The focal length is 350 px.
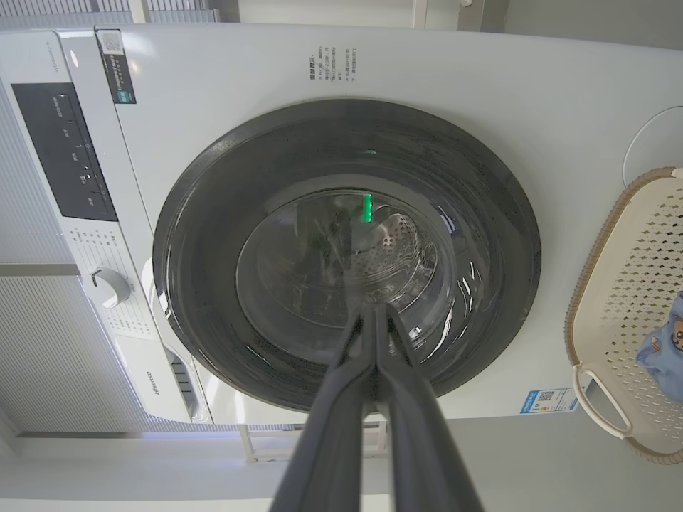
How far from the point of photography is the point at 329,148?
34.0cm

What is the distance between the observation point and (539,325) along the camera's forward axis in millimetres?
493

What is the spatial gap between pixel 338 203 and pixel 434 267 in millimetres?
156

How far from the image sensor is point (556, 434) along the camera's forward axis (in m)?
0.71

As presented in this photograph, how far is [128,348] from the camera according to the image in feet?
1.78

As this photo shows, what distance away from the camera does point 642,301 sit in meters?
0.43

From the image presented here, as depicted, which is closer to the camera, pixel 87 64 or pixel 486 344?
pixel 87 64

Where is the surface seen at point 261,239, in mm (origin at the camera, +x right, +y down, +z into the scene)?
(-97, -20, 439)

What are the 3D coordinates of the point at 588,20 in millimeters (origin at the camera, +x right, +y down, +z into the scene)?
(441, -422, 589)

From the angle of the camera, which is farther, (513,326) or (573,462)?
(573,462)

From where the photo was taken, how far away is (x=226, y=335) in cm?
47.9

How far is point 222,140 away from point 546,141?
13.09 inches

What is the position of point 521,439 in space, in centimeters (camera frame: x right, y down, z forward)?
(44.6, 45.4, 84.4)

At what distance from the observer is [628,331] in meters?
0.45

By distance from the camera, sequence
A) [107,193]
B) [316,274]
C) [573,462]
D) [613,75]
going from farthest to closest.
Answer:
1. [573,462]
2. [316,274]
3. [107,193]
4. [613,75]

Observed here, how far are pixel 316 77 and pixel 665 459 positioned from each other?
498 millimetres

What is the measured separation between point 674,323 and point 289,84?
457 millimetres

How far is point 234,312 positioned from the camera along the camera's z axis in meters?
0.47

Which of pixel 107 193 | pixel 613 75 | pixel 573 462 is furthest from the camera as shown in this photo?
pixel 573 462

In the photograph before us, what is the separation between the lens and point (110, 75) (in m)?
0.35

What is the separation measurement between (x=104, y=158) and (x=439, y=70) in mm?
362

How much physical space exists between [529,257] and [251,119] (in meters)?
0.33

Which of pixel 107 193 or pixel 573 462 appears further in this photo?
pixel 573 462
